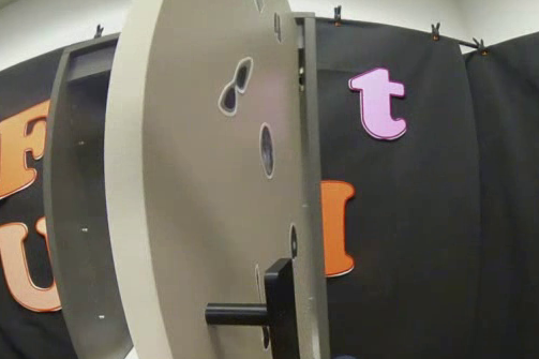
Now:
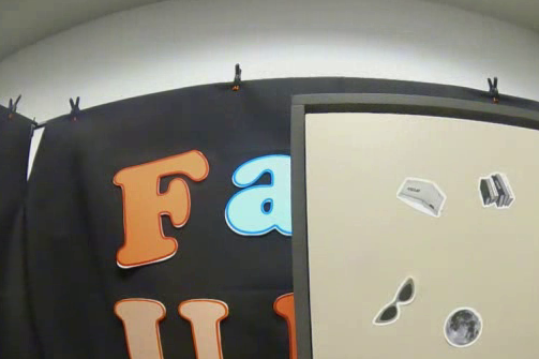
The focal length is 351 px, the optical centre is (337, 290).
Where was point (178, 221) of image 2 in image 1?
[37, 154]
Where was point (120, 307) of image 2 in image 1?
out of view
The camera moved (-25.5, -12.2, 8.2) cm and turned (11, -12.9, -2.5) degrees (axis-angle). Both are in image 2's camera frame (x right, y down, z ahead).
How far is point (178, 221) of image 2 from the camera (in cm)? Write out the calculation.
Same point in image 1: (37, 154)
Lens distortion: too large to triangulate
Estimated depth ≈ 75.1 cm
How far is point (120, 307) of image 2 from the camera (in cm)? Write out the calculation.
Same point in image 1: out of view, so can't triangulate
Estimated depth ≈ 74.8 cm
